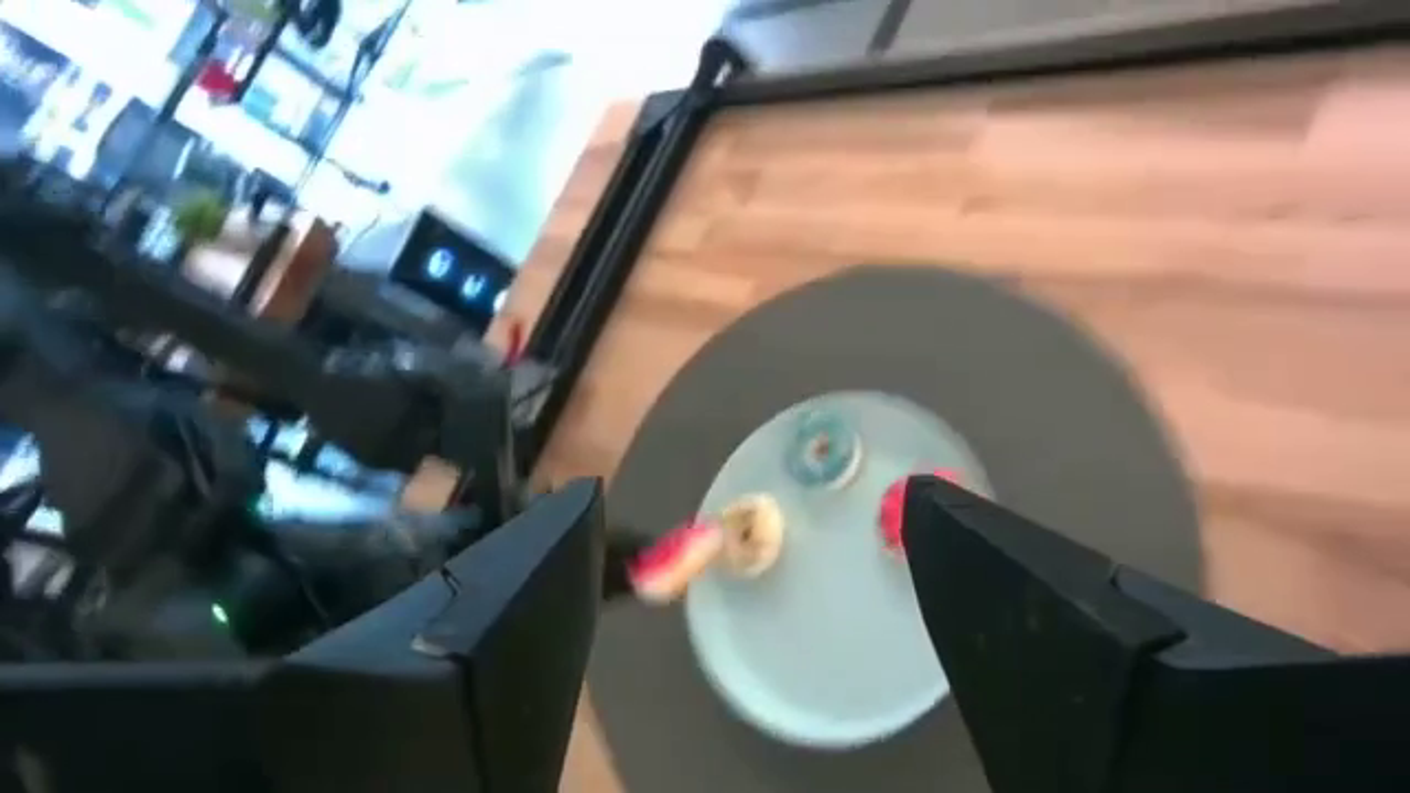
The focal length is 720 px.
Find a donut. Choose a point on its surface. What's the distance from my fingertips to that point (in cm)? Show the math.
Where the fingertips would meet: pixel (769, 515), depth ≈ 10.9 cm
Donut: pixel (752, 518), depth ≈ 43.0 cm
Ahead = object depth − fingertip depth = 43.0 − 10.9 = 32.1 cm
Right of the fingertips ≈ 2.1 cm
Down from the fingertips ≈ 5.7 cm
Straight-line distance = √(ahead² + right² + down²) = √(32.1² + 2.1² + 5.7²) = 32.7 cm
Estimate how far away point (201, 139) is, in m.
3.305
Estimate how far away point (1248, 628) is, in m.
0.064
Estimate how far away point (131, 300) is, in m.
0.447
